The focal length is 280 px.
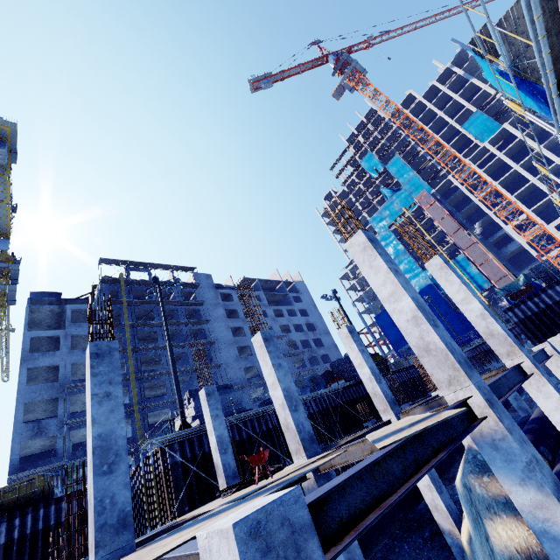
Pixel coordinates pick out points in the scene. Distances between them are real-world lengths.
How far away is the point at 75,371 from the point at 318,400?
113 ft

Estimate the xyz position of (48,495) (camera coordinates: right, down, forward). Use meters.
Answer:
(-14.63, 13.64, 17.70)

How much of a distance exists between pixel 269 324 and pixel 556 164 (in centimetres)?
5905

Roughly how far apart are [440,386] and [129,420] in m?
42.6

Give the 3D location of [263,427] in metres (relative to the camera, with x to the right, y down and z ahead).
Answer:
(-1.04, 9.44, 17.92)

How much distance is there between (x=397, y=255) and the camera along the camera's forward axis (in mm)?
66125

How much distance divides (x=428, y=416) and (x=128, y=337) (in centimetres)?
4140

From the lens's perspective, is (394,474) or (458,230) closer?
(394,474)

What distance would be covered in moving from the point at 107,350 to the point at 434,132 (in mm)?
86571

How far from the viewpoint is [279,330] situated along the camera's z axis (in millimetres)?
59406

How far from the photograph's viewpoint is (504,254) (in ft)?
172

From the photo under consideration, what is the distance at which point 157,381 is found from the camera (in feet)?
129

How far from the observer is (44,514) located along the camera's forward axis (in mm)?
15969

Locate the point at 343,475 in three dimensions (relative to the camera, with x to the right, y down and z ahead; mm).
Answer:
(631, 1945, 2785)

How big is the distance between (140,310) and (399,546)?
43.7 meters

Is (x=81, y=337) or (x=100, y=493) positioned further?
(x=81, y=337)

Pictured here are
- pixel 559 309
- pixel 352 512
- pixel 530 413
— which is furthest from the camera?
pixel 559 309

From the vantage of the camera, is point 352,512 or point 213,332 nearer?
point 352,512

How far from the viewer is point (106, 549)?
4.74 metres

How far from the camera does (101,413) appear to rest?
19.3ft

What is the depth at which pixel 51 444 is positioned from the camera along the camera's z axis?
3356 centimetres

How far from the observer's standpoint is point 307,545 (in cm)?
193

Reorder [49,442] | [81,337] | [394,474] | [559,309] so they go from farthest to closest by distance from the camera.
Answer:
[81,337] > [49,442] > [559,309] > [394,474]
